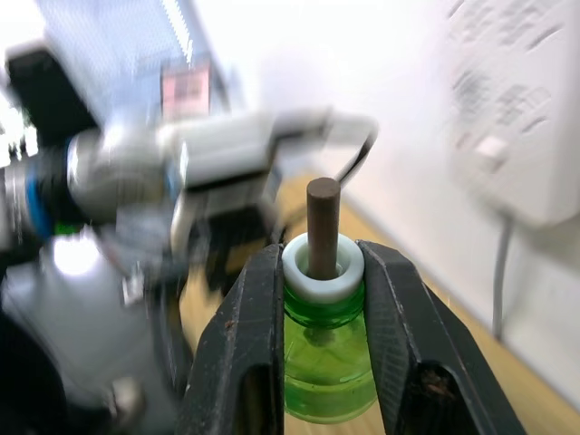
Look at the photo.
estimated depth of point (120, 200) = 239 mm
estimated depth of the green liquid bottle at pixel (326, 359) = 95 mm
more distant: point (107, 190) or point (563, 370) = Point (563, 370)
